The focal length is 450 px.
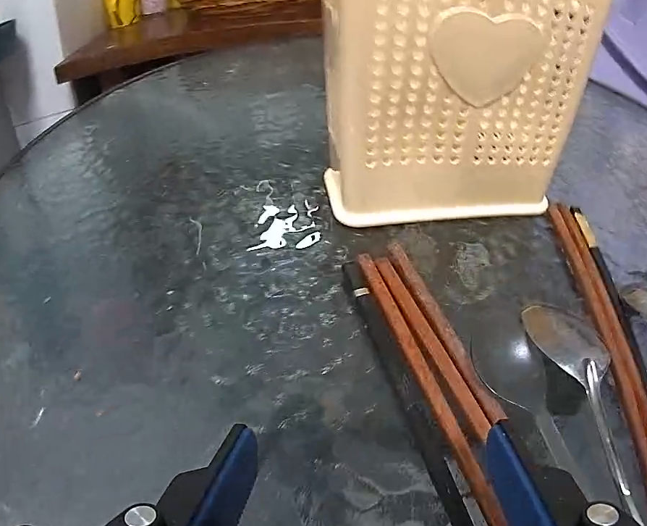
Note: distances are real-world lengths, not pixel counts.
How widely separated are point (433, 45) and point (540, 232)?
0.434 ft

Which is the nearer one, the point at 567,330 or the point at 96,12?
the point at 567,330

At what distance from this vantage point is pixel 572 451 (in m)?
0.14

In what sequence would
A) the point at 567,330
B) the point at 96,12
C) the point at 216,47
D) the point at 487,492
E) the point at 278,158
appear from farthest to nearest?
the point at 96,12 > the point at 216,47 > the point at 278,158 > the point at 567,330 > the point at 487,492

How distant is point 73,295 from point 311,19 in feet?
2.17

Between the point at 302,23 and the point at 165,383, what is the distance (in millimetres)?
701

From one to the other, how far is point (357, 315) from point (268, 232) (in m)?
0.08

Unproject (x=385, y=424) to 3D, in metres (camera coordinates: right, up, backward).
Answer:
(0.023, -0.061, -0.158)

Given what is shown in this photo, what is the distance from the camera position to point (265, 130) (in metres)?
0.35

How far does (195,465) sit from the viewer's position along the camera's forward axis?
0.15 metres

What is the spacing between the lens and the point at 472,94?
0.629ft

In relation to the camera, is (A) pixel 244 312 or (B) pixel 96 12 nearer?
(A) pixel 244 312

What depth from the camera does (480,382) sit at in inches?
6.41

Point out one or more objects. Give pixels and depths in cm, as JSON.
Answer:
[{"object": "cream perforated utensil holder", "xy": [462, 94], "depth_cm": 19.2}, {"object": "wooden counter", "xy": [187, 36], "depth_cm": 68.7}]

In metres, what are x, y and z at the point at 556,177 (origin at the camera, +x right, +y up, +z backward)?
(0.171, 0.068, -0.294)

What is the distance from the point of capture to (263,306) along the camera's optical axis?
0.20m

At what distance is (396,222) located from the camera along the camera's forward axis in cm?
24.8

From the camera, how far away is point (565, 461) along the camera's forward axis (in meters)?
0.14
